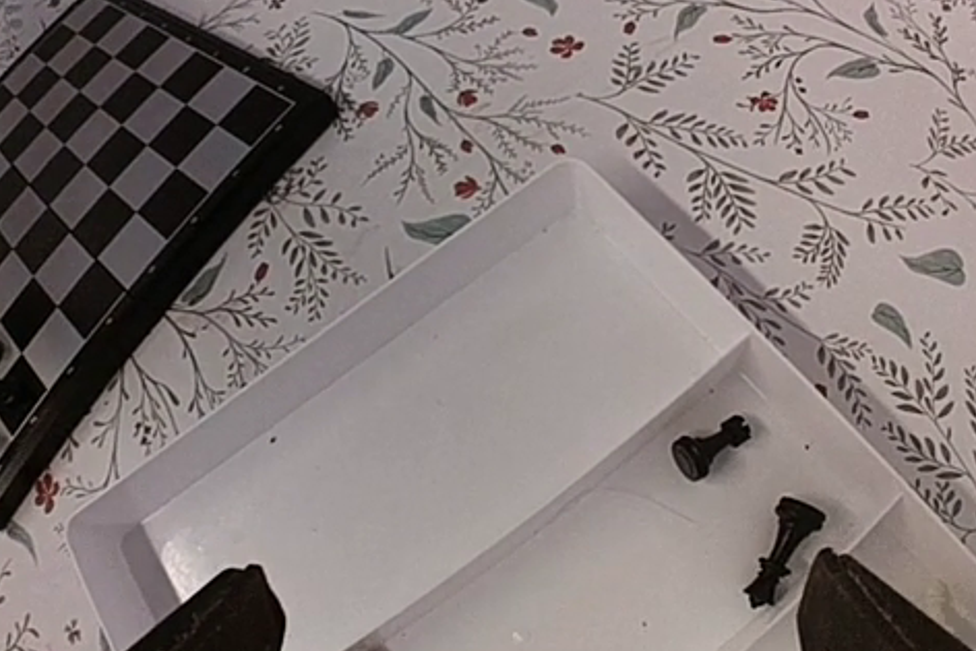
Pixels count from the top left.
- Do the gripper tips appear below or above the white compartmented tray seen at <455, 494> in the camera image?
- below
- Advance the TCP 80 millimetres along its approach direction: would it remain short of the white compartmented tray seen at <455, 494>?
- yes
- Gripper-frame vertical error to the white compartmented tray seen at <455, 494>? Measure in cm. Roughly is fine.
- down by 11 centimetres
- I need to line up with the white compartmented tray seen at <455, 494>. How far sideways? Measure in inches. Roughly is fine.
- left by 1 inch
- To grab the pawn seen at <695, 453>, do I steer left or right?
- right
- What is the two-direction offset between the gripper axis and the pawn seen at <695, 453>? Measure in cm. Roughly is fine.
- right by 6 centimetres, down by 8 centimetres
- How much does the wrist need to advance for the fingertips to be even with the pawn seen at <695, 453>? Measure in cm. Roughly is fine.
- 12 centimetres
